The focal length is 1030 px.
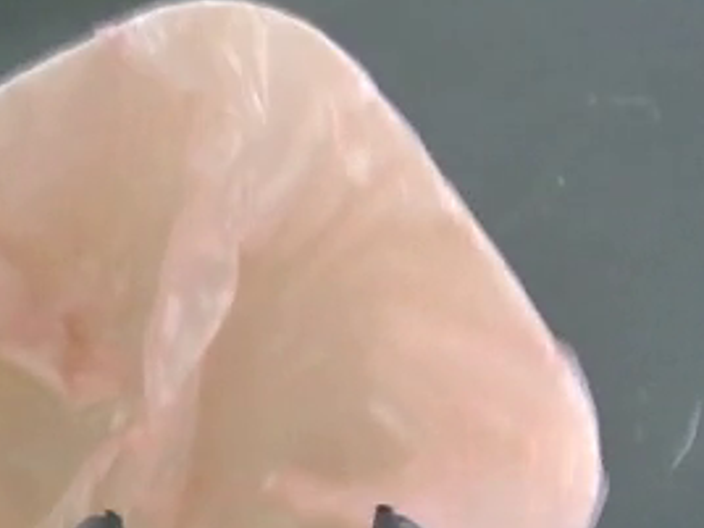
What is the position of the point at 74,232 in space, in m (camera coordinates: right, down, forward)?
(-0.095, -0.011, 0.352)

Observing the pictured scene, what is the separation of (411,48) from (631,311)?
7.79 inches

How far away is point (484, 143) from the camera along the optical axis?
24.08 inches

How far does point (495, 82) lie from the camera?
62.5 centimetres

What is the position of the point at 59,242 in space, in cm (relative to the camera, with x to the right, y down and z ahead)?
(-10.1, -0.7, 35.3)

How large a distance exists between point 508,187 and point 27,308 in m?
0.319

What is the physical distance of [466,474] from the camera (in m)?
0.325

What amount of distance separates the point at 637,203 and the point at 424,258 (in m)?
0.315

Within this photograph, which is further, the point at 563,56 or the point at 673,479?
the point at 563,56

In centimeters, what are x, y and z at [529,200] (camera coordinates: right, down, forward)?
(10.0, -3.4, 60.4)

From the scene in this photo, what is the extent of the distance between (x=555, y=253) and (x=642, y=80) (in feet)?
0.406

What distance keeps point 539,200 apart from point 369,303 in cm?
27.6

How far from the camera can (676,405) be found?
1.893 feet

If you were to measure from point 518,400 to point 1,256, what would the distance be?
0.581 ft

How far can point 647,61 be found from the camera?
0.643 meters

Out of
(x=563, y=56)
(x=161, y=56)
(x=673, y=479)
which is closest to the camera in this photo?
(x=161, y=56)

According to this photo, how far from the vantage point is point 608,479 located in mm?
558

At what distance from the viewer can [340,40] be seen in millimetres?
620

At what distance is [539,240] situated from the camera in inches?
23.50

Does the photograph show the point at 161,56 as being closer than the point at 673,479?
Yes

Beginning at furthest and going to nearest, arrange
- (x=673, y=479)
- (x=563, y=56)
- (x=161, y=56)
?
(x=563, y=56) → (x=673, y=479) → (x=161, y=56)

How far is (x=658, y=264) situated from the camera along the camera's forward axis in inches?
23.71

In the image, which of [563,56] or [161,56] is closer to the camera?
[161,56]
